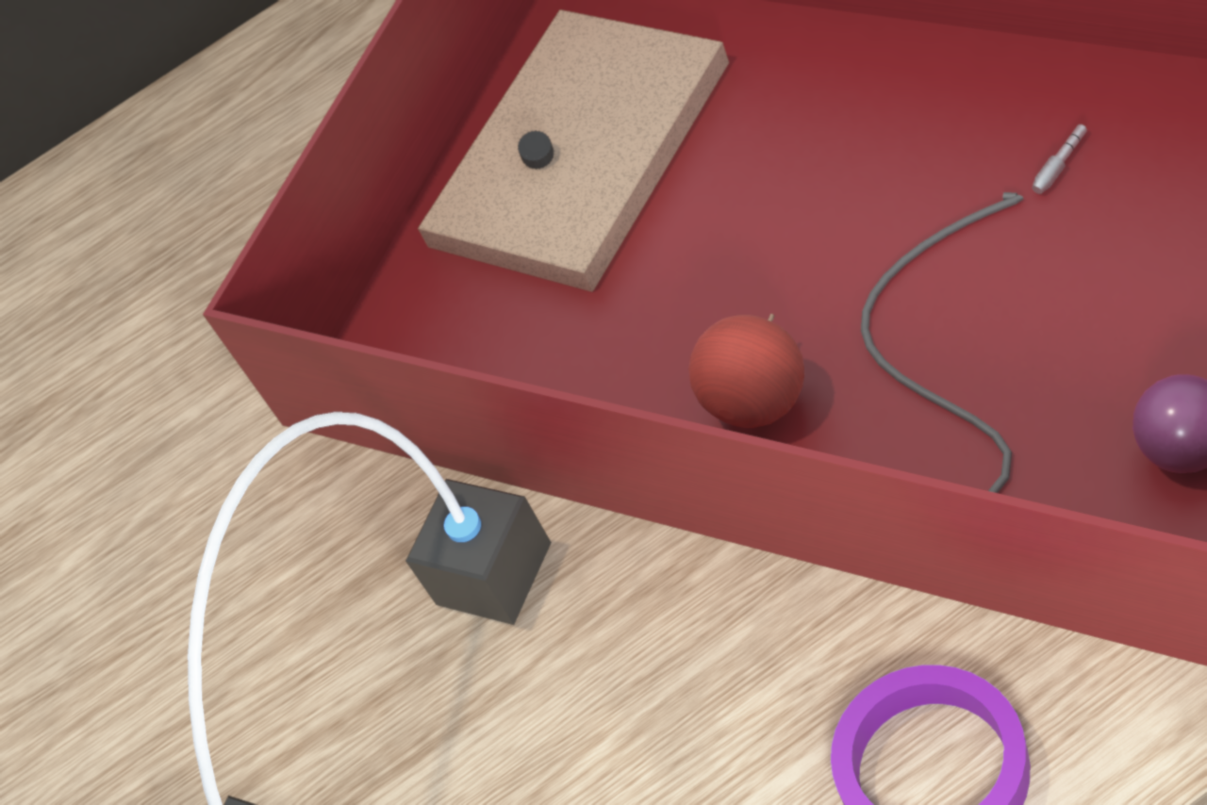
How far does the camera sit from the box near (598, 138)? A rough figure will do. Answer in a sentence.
The z-distance from the camera to the box near (598, 138) is 1.3 m.
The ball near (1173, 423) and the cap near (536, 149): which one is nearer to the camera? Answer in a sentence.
Measured from the camera, the closer of the ball near (1173, 423) and the cap near (536, 149) is the ball.
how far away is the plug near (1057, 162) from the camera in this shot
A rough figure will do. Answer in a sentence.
From where the picture was taken, the plug near (1057, 162) is about 1.2 m away.
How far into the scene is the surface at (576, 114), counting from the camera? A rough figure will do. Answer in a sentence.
The surface at (576, 114) sits 1.3 m from the camera.
